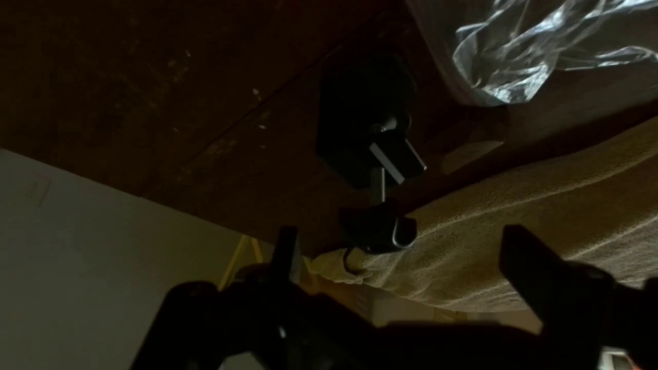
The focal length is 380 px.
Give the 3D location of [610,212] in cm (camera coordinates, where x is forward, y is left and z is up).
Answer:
(36.0, -26.6, -2.4)

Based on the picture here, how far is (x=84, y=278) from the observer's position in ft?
4.053

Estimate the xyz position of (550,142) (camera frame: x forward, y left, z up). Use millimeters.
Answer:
(314, -182, 38)

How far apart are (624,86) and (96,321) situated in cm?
146.0

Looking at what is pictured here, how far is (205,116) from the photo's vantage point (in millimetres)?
295

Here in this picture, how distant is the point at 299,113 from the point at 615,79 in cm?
21.8

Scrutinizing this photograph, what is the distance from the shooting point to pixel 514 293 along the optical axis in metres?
0.573

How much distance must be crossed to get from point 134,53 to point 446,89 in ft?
0.686

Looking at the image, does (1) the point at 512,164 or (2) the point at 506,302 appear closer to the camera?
(1) the point at 512,164

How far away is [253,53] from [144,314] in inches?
54.46

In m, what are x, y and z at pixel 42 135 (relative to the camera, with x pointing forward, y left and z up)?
(0.326, 0.250, 0.045)

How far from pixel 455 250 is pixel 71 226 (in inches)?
50.30

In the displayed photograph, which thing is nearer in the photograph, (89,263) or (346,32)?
(346,32)

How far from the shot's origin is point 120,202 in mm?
1393

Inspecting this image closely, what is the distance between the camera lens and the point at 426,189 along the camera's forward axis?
0.383 m

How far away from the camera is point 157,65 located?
253 millimetres

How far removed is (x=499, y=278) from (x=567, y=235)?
0.142 metres

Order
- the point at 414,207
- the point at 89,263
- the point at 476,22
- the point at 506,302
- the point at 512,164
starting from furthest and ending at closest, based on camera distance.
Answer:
the point at 89,263, the point at 506,302, the point at 414,207, the point at 512,164, the point at 476,22

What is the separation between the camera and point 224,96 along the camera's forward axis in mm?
275

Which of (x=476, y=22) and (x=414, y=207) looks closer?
(x=476, y=22)

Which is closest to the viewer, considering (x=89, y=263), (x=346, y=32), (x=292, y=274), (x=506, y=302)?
(x=292, y=274)

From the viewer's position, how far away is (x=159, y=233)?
1.471m

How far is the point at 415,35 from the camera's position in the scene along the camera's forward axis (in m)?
0.226
